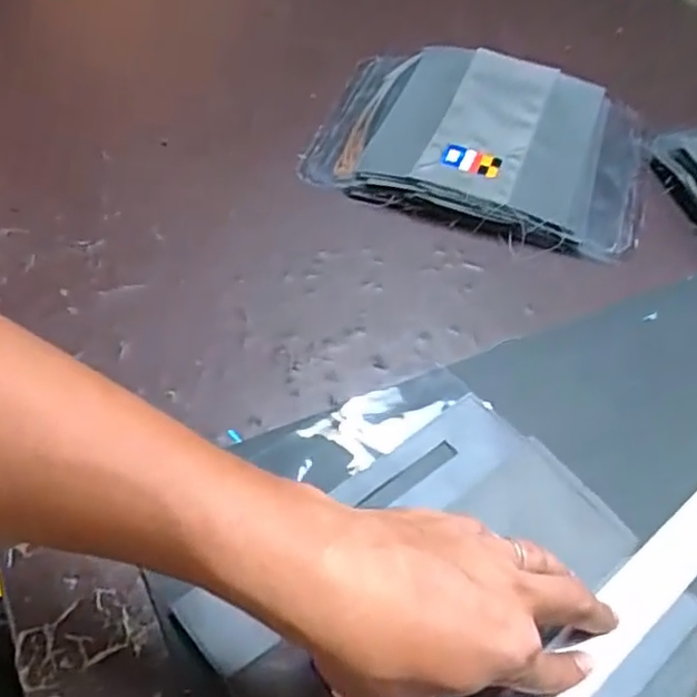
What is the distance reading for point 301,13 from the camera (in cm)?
99.9

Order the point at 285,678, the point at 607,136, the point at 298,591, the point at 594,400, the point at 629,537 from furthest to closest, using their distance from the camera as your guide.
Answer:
the point at 607,136 → the point at 594,400 → the point at 629,537 → the point at 285,678 → the point at 298,591

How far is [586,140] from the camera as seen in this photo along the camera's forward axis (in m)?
0.632

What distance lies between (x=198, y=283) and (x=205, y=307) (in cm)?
2.0

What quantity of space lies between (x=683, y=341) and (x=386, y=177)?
10.06 inches

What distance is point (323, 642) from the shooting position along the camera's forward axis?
25.4 centimetres

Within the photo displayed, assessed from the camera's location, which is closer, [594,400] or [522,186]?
[594,400]

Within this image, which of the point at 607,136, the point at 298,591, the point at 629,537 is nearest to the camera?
the point at 298,591

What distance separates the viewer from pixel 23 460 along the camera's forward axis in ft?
0.832

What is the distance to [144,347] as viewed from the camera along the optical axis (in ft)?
1.537

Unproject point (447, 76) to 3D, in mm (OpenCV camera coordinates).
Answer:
(91, -252, 655)

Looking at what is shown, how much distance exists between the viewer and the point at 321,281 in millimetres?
510

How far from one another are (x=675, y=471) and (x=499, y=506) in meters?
0.117

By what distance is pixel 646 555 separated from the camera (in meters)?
0.390

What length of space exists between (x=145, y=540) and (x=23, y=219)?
0.361 metres

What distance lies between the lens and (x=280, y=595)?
0.250m

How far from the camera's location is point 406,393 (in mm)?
452

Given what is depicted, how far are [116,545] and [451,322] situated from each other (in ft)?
0.963

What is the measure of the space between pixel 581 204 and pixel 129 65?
78.5cm

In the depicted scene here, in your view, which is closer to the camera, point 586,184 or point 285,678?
point 285,678

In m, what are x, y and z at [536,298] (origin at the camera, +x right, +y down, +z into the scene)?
(0.136, -0.036, 0.514)

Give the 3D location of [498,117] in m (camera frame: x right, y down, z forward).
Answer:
(0.134, -0.207, 0.634)

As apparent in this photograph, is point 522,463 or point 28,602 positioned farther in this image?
point 522,463
